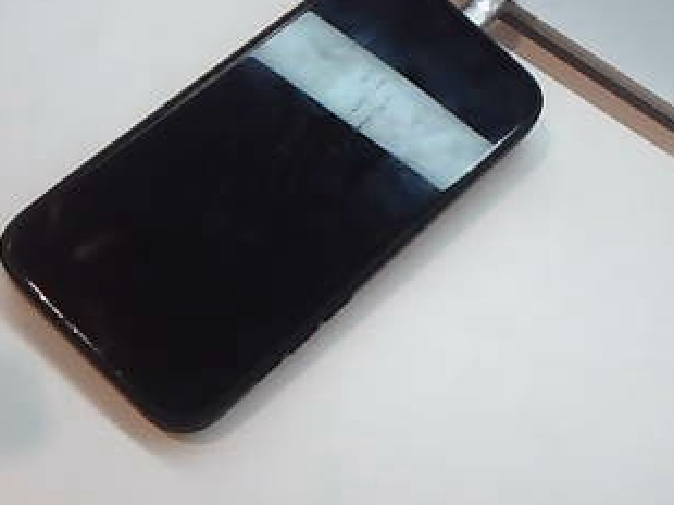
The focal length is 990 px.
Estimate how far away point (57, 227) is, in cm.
28.2
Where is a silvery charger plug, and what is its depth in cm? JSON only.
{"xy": [490, 7], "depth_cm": 33.4}
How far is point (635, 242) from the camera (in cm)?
32.4
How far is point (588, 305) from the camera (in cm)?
31.1
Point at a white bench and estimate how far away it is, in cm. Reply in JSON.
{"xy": [551, 449], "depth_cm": 28.9}
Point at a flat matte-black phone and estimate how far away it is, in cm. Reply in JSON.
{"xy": [270, 186], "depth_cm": 29.6}
